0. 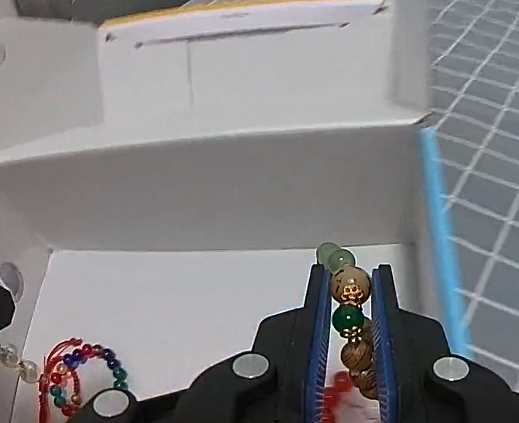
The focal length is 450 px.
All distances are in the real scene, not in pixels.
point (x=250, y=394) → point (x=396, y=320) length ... 35 millimetres.
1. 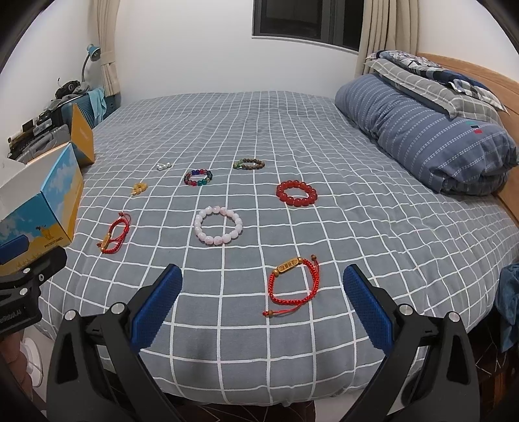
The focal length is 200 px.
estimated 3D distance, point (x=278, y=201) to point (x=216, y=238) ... 128 millimetres.
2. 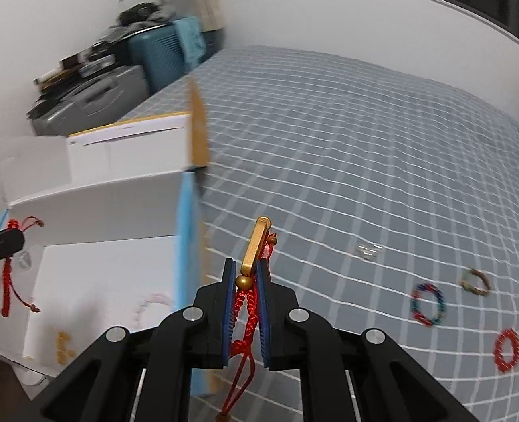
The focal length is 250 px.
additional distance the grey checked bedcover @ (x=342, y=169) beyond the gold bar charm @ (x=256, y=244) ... 337 millimetres.
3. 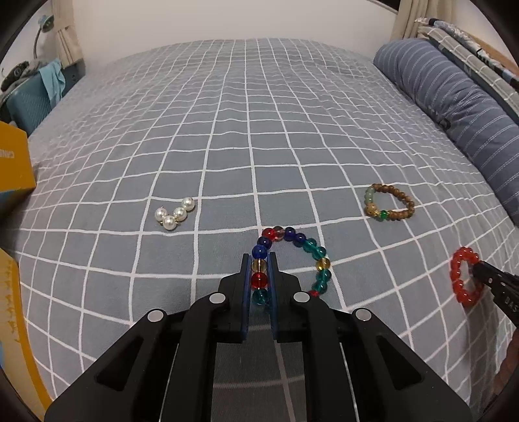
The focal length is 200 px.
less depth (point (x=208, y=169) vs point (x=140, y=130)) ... Point (x=208, y=169).
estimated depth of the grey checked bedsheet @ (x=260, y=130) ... 249 millimetres.
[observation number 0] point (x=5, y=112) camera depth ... 341 millimetres.
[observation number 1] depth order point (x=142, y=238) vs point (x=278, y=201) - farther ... Point (x=278, y=201).
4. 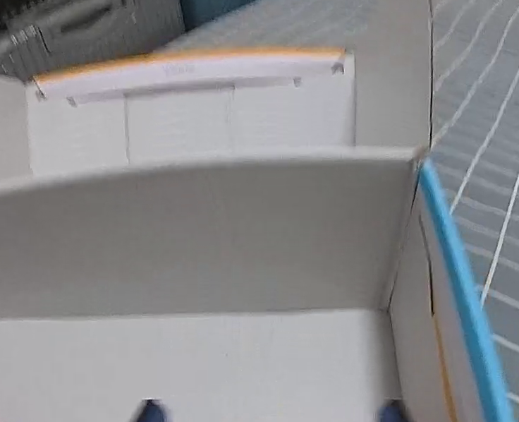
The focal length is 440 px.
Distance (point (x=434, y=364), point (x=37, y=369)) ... 248 millimetres.
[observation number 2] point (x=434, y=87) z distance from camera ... 705 millimetres.
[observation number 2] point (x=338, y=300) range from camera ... 282 millimetres.
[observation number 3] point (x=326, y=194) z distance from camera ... 179 millimetres.
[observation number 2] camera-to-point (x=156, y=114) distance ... 684 millimetres.
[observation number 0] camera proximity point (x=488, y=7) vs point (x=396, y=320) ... Point (x=396, y=320).
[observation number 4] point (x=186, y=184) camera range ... 204 millimetres.
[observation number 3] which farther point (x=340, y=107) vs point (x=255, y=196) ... Point (x=340, y=107).
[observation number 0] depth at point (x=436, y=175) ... 206 millimetres.
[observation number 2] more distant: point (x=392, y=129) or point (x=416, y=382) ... Point (x=392, y=129).
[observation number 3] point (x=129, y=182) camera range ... 178 millimetres.
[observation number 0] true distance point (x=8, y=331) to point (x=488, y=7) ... 688 millimetres.
